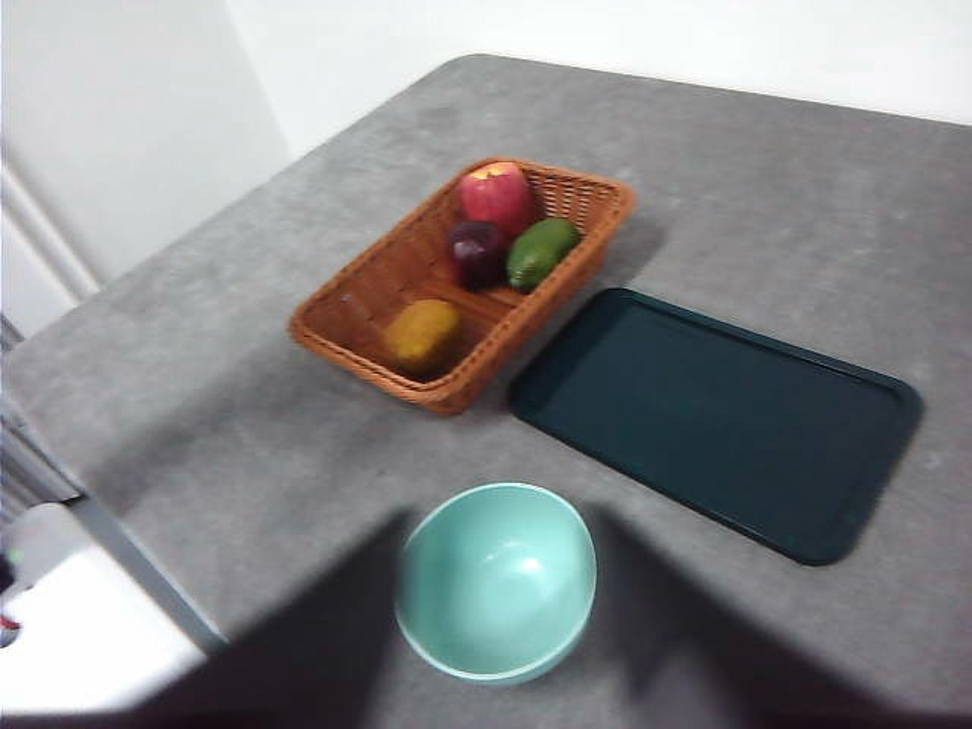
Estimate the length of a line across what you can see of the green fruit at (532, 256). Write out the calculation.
True size ≈ 7.6 cm
Opposite edges: (507, 282), (568, 221)
Size in the image = √((568 − 507)² + (282 − 221)²) = 86 px
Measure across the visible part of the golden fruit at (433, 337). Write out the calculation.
True size ≈ 6.0 cm
Opposite edges: (385, 337), (459, 337)
Size in the image = 459 − 385 = 74 px
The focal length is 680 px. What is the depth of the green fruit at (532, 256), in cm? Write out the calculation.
Distance = focal length × true size ÷ size in the image = 680 × 7.6 ÷ 86 = 60.1 cm
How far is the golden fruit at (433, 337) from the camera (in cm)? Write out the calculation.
Distance = focal length × true size ÷ size in the image = 680 × 6.0 ÷ 74 = 55.1 cm
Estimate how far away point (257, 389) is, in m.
0.619
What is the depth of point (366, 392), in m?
0.591
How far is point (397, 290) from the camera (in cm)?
64.5
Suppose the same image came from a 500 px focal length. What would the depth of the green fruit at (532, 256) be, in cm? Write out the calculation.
Distance = focal length × true size ÷ size in the image = 500 × 7.6 ÷ 86 = 44.2 cm
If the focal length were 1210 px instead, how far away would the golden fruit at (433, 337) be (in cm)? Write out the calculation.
Distance = focal length × true size ÷ size in the image = 1210 × 6.0 ÷ 74 = 98.1 cm
